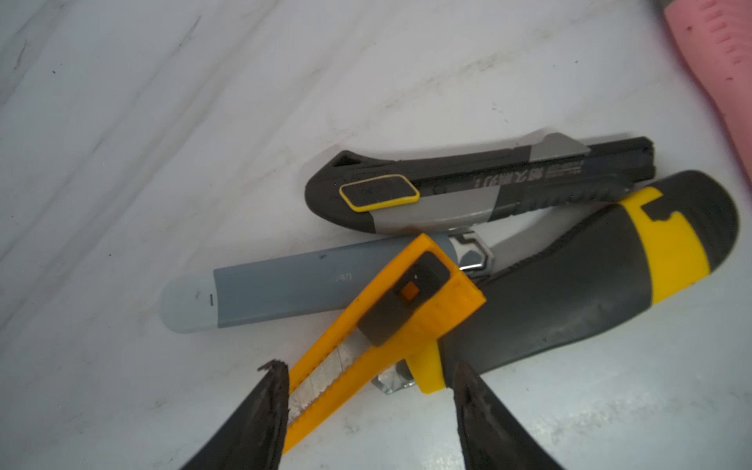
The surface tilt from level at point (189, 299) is 6 degrees.
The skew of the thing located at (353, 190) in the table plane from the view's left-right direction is 3 degrees.
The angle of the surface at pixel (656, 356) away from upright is 90 degrees.
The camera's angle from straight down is 8 degrees.
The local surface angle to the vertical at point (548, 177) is 78 degrees.
